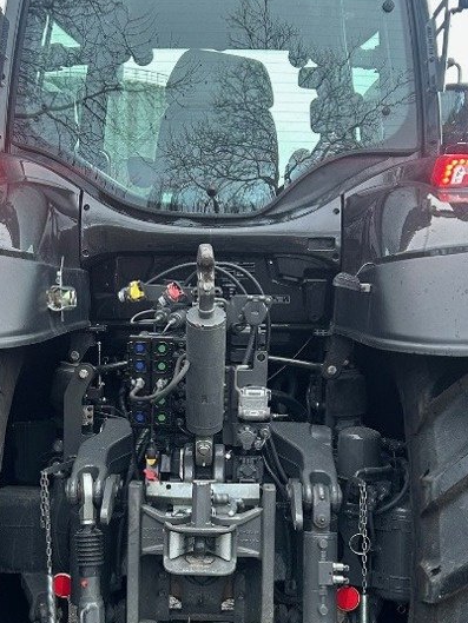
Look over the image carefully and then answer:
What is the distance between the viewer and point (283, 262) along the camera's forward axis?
8.50 feet

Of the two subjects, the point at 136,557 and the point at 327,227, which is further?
the point at 327,227

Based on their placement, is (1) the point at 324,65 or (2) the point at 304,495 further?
(1) the point at 324,65

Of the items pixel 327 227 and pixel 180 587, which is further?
pixel 327 227

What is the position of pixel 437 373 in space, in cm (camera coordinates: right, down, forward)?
(47, 15, 204)

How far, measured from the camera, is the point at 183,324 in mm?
2233

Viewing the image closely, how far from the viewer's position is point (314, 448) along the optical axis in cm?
227

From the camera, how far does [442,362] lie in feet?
6.70

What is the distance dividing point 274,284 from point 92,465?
80 cm

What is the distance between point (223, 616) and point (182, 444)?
450 millimetres

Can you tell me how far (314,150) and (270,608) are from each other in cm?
139

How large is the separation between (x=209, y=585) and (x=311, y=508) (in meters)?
0.31

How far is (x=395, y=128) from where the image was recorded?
2800mm

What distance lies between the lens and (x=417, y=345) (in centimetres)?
189

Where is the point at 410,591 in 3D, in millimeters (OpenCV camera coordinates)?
(413, 655, 2026)

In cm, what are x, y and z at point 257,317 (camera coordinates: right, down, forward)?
(6, 2, 221)

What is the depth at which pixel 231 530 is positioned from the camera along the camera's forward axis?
199cm

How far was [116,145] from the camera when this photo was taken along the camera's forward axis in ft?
8.99

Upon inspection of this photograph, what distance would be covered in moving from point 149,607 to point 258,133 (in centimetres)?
143

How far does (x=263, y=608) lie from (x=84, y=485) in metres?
0.52

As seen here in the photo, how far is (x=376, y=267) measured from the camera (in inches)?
82.5
